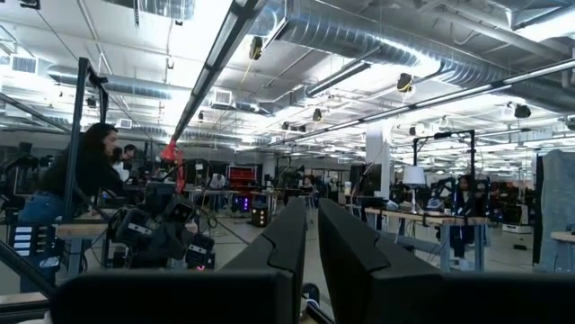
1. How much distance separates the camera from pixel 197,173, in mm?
5660 millimeters
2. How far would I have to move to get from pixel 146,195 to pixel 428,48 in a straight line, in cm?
353.2 centimeters
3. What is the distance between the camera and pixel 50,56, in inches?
169.4 inches
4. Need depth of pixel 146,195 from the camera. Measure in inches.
23.3 inches
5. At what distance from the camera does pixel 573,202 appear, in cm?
378.8 centimeters
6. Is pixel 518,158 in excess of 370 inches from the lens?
no
